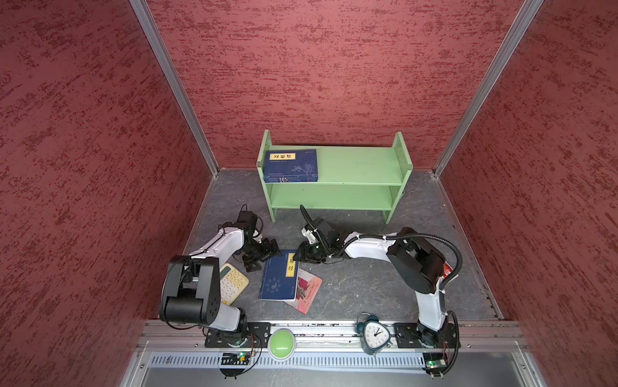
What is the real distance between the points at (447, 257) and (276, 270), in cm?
68.3
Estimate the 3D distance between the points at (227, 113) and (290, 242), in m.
0.617
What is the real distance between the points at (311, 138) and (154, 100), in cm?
62.1
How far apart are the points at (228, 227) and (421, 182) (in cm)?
95.6
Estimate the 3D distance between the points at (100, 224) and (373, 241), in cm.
71.0
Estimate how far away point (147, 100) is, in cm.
77.2
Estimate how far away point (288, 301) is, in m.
0.815
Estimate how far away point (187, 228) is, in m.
1.027
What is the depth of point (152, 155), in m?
0.795
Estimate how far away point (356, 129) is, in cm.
106.8
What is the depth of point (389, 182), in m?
0.815
